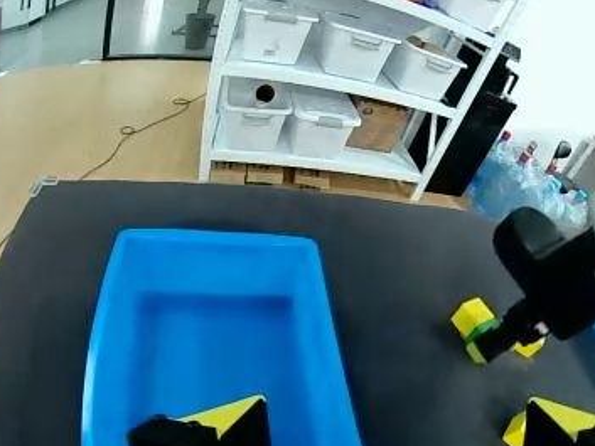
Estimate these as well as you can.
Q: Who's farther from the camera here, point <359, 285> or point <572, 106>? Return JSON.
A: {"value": "point <572, 106>"}
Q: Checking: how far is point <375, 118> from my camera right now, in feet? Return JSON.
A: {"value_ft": 5.5}
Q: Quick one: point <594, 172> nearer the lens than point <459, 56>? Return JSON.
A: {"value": false}
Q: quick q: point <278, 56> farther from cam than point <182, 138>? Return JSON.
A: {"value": false}
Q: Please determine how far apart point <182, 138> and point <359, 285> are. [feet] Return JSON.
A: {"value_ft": 5.5}
